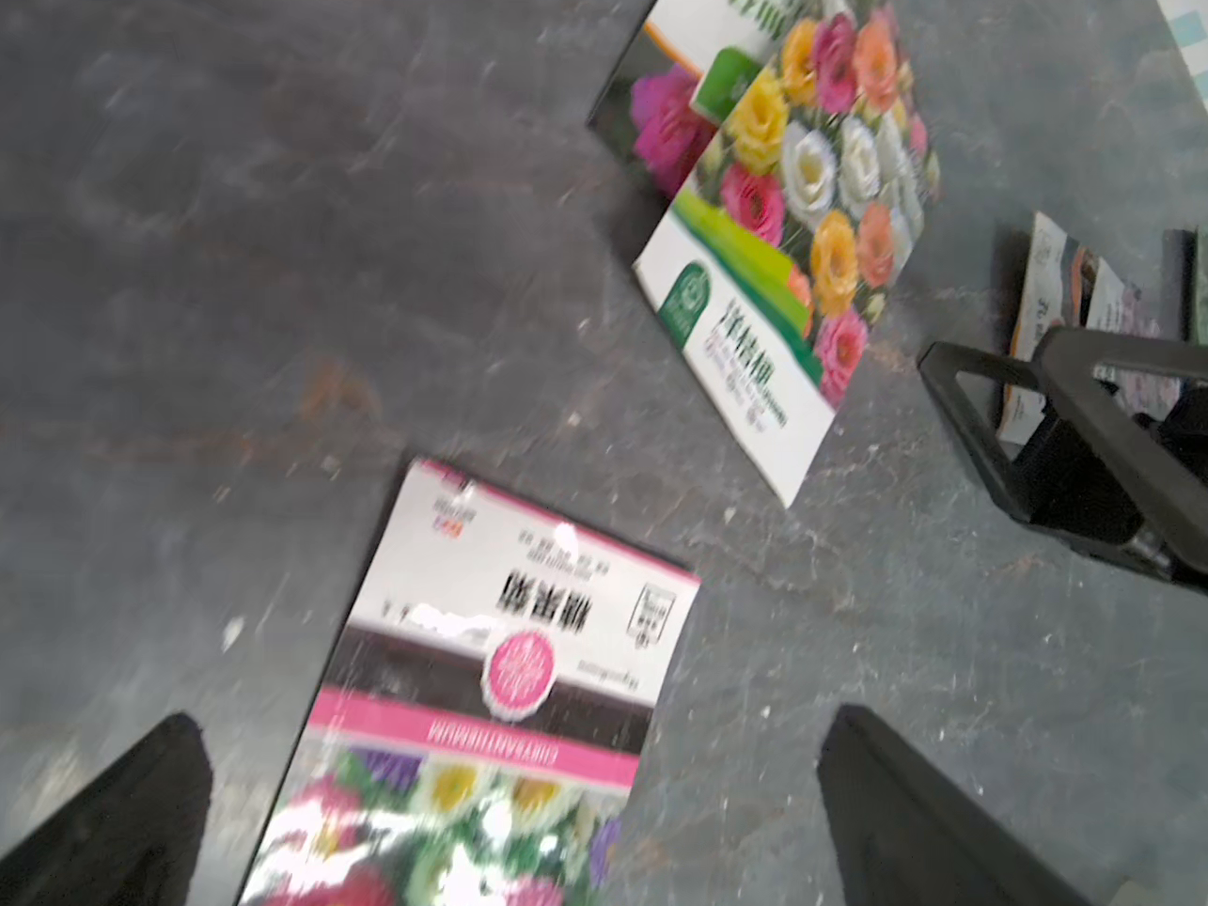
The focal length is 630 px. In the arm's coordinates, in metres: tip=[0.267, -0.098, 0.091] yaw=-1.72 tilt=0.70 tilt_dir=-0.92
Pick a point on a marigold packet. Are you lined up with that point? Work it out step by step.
Marigold packet: pixel (431, 866)
Going straight down, the gripper lands at: (361, 611)
Error right in the picture: about 0.020 m
Error up in the picture: about -0.070 m
Picture right, in the arm's axes = (cos(yaw), sin(yaw)) = (cos(-1.72), sin(-1.72)) = (-0.149, -0.989)
Picture up, in the arm's axes = (-sin(yaw), cos(yaw)) = (0.989, -0.149)
Move = error right * picture right + error up * picture up = 0.020 * (-0.149, -0.989) + (-0.070) * (0.989, -0.149) = (-0.072, -0.009) m
Goal = tip + move = (0.267, -0.098) + (-0.072, -0.009) = (0.195, -0.107) m
Distance to move = sqrt((-0.072)^2 + (-0.009)^2) = 0.073 m
Lined up (within 0.02 m)? 0.073 >= 0.02, so no
